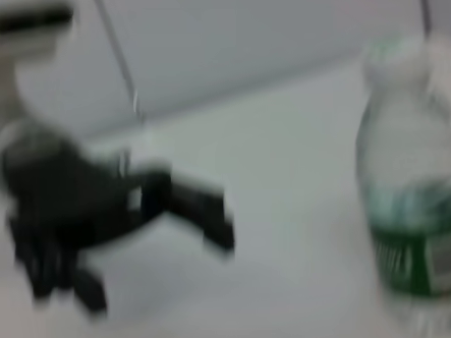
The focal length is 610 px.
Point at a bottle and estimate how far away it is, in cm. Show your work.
Position in the image: (413, 168)
Endpoints: (392, 40), (441, 334)
Apparent span = √((441 - 392)² + (334 - 40)²) = 298 px
True span ≈ 16.6 cm
Depth = focal length · true span / apparent span = 610 · 16.6 / 298 = 34.0 cm
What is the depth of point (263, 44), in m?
0.80
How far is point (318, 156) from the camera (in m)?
0.61
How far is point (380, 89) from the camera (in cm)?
30.8
